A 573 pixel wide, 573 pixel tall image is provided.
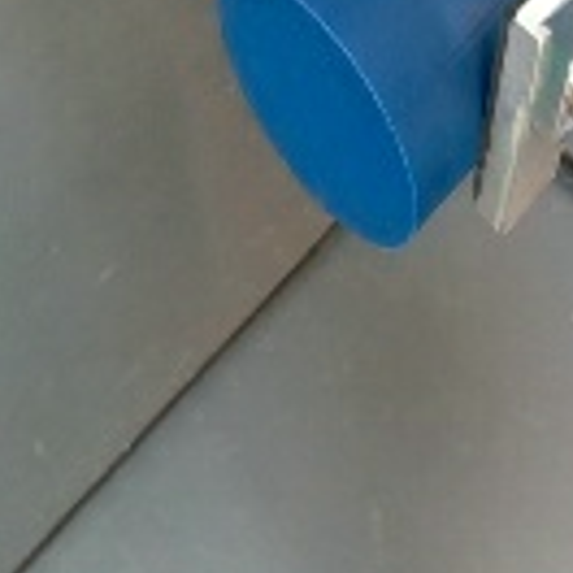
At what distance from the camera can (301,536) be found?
28.3cm

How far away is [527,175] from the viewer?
12.4 centimetres

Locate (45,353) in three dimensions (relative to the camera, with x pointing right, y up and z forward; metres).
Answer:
(-0.093, -0.019, 0.279)

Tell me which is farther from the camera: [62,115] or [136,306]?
[136,306]

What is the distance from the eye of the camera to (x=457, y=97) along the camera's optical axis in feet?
0.393

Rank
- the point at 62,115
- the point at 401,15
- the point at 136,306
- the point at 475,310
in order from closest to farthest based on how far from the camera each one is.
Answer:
the point at 401,15 < the point at 62,115 < the point at 136,306 < the point at 475,310

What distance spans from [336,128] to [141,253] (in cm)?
17.9

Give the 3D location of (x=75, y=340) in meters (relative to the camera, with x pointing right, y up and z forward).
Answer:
(-0.083, -0.016, 0.283)

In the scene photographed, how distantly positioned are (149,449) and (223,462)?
32 millimetres

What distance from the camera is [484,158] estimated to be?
0.126m

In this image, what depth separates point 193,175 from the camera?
0.299 m

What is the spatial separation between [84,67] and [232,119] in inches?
2.51

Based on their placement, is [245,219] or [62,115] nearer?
[62,115]

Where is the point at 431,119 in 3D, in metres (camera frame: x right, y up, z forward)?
(0.026, 0.022, 0.117)

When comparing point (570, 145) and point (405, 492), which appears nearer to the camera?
point (405, 492)

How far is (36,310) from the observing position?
0.275m

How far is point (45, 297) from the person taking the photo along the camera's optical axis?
277 mm

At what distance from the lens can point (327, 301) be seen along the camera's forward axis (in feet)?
1.070

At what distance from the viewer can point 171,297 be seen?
0.982 feet

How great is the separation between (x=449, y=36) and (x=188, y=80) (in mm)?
192

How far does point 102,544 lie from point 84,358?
0.187 ft

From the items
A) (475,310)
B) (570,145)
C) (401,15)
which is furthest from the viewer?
(570,145)

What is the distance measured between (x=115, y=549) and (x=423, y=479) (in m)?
0.127
